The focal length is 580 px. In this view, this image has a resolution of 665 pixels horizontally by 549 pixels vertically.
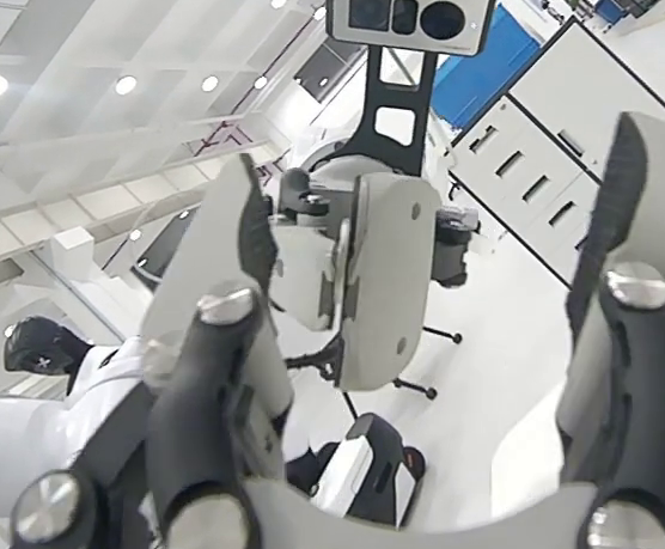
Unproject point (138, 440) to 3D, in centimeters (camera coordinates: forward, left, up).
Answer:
(8.4, 2.5, -2.1)

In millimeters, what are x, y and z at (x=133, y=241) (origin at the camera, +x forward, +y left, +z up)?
(6349, 2093, 384)

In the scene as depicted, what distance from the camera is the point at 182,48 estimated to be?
535.3cm

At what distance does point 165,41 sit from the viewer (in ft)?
16.65

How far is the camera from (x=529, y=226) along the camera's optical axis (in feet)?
7.34

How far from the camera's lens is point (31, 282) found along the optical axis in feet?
18.16

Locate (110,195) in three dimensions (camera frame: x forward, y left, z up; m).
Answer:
(6.141, 2.293, 0.841)

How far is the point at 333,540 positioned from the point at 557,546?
2.3cm

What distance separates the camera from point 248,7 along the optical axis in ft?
18.25

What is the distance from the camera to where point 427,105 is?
260mm

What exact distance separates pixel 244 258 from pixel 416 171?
0.589 ft

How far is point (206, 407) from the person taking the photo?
0.261 ft

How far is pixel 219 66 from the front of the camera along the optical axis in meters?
6.03

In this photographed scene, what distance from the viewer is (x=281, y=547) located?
64mm
